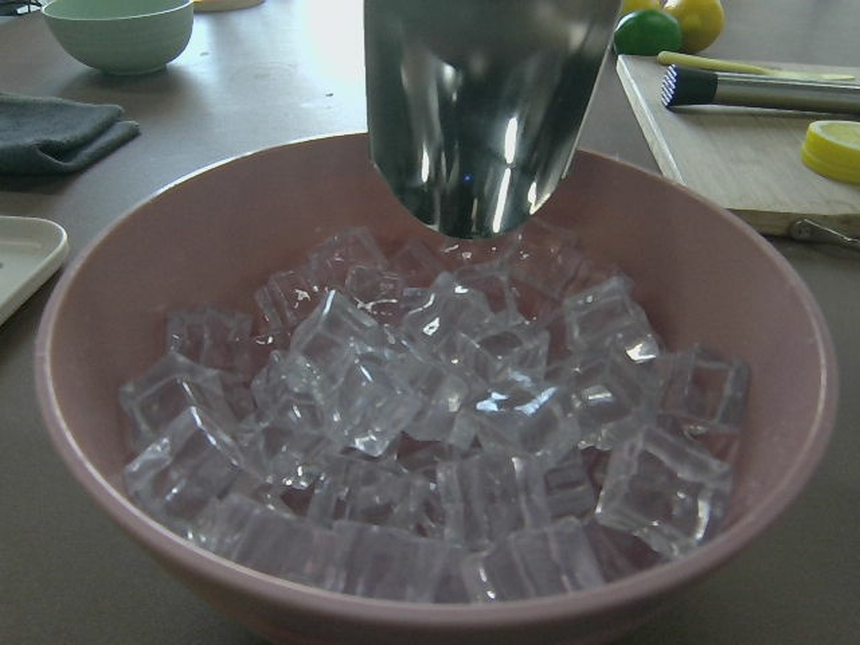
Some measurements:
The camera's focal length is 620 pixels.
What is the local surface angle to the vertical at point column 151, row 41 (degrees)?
17
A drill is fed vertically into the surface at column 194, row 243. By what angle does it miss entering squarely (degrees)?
69
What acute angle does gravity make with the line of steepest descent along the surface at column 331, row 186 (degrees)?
25
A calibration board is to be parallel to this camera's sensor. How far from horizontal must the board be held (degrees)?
52
